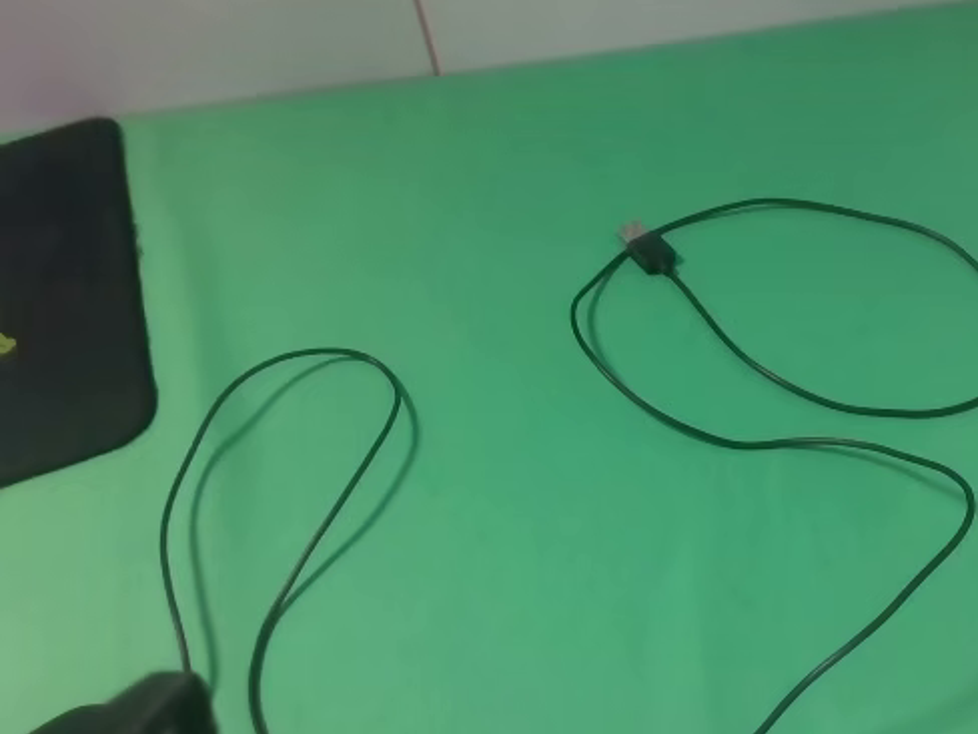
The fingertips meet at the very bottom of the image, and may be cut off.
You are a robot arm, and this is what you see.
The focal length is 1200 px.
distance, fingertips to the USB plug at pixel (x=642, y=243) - 16.2 in
